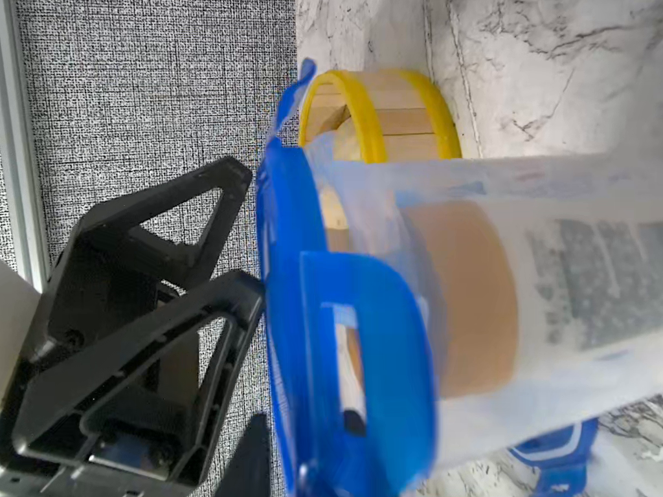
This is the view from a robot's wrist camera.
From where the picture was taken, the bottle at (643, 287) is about 11.3 centimetres away.
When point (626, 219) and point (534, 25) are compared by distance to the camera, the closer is point (626, 219).
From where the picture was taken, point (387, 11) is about 34.2 centimetres away.
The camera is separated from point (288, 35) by 65.6 centimetres.
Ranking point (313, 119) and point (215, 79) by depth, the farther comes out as point (215, 79).
